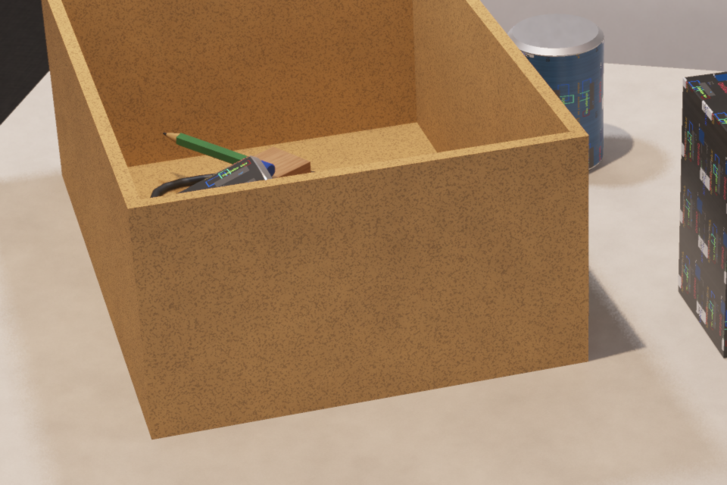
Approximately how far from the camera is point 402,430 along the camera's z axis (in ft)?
5.059

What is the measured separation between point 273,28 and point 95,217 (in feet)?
0.881

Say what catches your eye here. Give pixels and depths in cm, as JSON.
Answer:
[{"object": "pencil", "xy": [212, 150], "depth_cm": 180.2}]

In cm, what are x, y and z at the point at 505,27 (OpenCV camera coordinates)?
(12.9, -19.5, 216.4)

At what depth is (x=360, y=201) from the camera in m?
1.504

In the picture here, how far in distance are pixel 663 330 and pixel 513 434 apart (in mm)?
166

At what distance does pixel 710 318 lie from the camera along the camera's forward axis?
1.617m

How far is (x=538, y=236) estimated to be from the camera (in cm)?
155.0

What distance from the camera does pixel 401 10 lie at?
6.191 ft

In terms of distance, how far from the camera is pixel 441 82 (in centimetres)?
183.8

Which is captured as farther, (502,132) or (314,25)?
(314,25)

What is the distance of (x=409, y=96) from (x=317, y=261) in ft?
1.421

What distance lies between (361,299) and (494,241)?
95 mm

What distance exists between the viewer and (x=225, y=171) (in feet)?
5.455

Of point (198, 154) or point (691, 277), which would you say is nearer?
point (691, 277)

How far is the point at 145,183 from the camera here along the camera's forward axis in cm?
186.2

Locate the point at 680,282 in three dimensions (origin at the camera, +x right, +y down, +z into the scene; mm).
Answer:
(223, 28, 1674)

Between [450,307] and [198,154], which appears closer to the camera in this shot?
[450,307]
